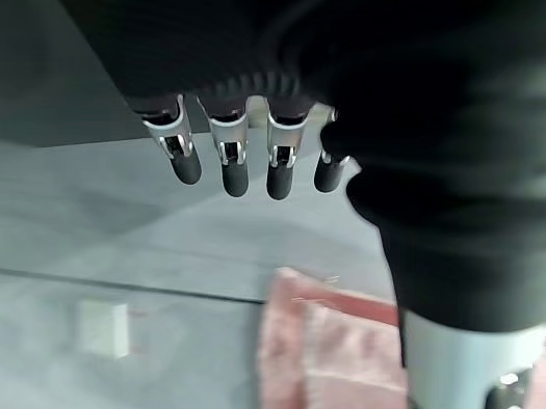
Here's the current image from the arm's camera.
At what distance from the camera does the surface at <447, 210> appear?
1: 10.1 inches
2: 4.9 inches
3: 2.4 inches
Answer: 3
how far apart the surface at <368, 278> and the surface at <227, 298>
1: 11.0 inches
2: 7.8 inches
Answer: 2
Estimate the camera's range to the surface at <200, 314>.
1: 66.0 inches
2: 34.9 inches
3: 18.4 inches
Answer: 3
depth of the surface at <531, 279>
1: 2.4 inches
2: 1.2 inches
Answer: 1
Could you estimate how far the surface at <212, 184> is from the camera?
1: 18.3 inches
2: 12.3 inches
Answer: 1
